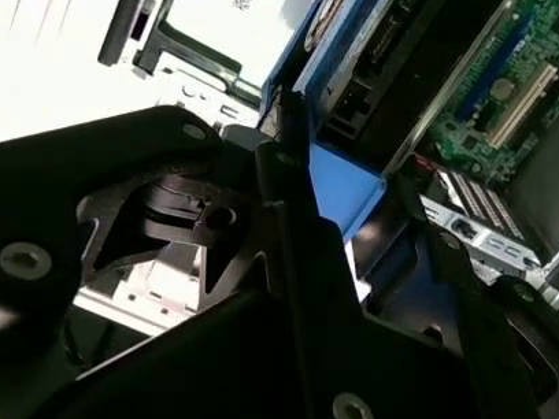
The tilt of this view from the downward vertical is 29°.
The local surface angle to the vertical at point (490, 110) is 84°.
